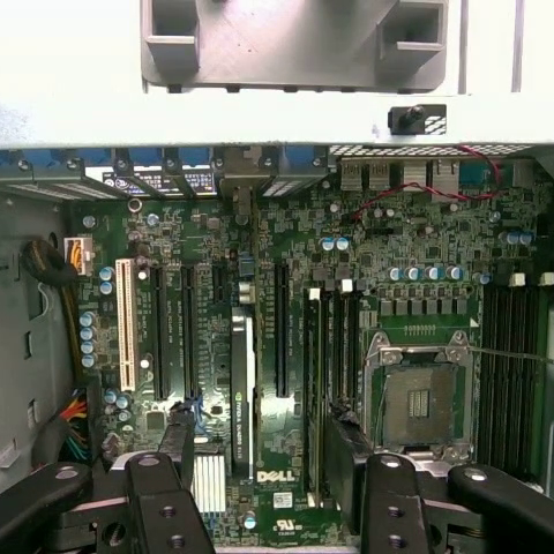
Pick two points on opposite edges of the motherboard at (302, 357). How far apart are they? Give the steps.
Actual size ≈ 27.4 cm
Opposite edges: (101, 381), (499, 335)
Apparent size = √((499 - 101)² + (381 - 335)²) = 401 px
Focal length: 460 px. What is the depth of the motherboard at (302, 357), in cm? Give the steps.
Distance = focal length · actual size / apparent size = 460 · 27.4 / 401 = 31.4 cm
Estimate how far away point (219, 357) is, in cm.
30.9
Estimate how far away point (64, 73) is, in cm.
30.4
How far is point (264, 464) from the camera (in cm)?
31.7
